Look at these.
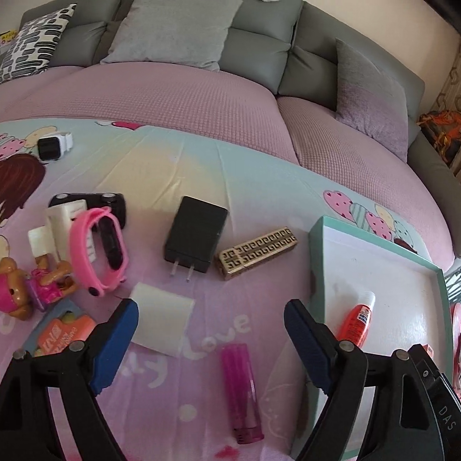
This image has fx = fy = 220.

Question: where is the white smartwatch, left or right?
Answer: Left

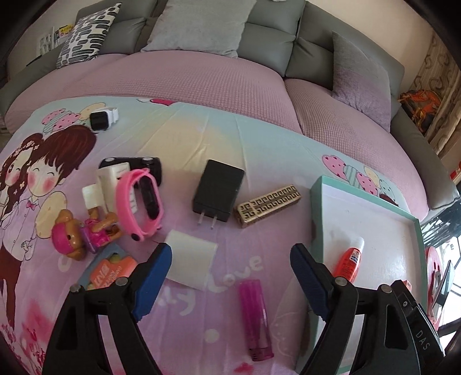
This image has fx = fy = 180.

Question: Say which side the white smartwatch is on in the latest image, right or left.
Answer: Left

